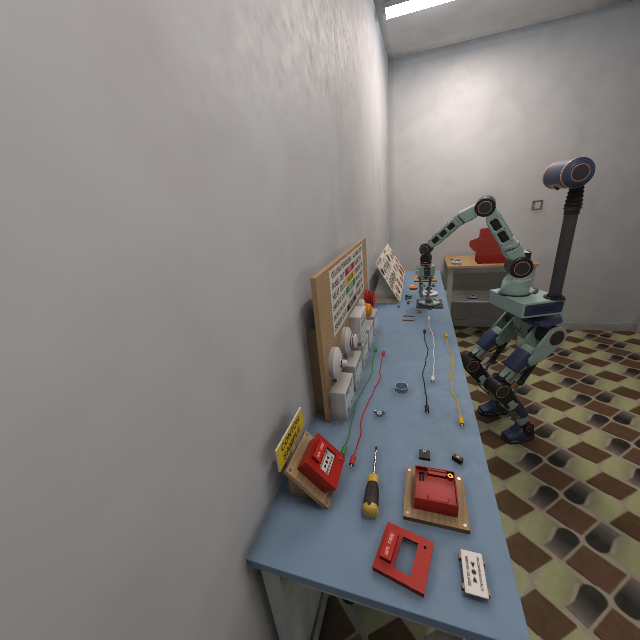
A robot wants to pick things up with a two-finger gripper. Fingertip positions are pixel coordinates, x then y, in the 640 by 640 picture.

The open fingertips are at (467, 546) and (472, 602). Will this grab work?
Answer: Yes

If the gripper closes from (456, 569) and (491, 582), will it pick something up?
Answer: Yes

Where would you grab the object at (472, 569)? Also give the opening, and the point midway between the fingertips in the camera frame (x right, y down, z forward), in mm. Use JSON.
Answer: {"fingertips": [[454, 568], [492, 578]], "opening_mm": 61, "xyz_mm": [276, 457, 532]}

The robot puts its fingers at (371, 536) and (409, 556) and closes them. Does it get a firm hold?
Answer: Yes

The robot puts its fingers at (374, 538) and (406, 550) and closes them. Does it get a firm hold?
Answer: Yes

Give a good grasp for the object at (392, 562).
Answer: [[374, 539], [405, 555]]

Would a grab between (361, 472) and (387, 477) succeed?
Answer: No

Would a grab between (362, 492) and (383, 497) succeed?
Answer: Yes

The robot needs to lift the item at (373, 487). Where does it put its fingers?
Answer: [[361, 495], [383, 498]]

